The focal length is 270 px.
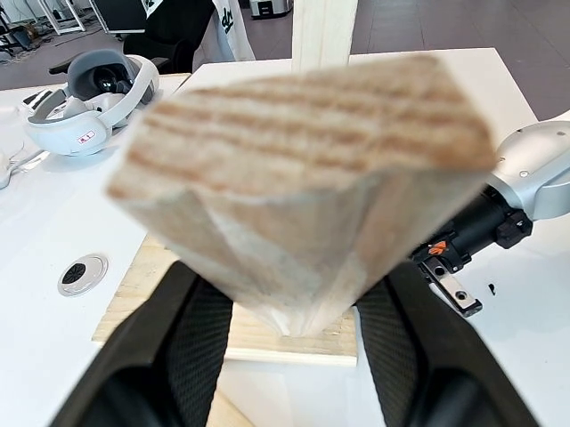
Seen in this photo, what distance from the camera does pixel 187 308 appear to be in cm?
6.2

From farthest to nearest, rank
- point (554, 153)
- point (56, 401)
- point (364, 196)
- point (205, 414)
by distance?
point (56, 401), point (554, 153), point (205, 414), point (364, 196)

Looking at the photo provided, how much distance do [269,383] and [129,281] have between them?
17.8cm

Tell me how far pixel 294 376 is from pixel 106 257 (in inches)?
10.82

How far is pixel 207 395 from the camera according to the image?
0.07 meters

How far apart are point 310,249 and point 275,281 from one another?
1.5 cm

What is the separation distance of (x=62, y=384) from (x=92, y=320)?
0.06 metres

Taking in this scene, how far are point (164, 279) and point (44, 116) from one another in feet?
2.24

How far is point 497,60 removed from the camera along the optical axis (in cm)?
52.9

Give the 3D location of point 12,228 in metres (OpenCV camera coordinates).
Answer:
(-0.420, -0.008, 0.403)

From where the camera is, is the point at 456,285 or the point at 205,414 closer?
the point at 205,414

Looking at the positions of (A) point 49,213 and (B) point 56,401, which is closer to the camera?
(B) point 56,401

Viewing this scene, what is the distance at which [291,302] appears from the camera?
7.4 centimetres

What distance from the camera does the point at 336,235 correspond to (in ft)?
0.18

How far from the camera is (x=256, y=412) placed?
208mm

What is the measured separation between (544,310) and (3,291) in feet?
1.92

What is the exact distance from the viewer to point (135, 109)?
594mm

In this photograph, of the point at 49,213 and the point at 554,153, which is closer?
the point at 554,153

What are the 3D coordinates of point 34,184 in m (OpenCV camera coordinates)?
(-0.451, -0.085, 0.472)

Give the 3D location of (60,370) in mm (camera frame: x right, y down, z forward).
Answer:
(-221, 132, 256)

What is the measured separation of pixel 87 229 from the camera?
0.38 m

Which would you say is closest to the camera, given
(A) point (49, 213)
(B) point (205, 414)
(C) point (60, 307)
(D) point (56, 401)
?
(B) point (205, 414)

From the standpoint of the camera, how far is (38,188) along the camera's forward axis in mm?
464
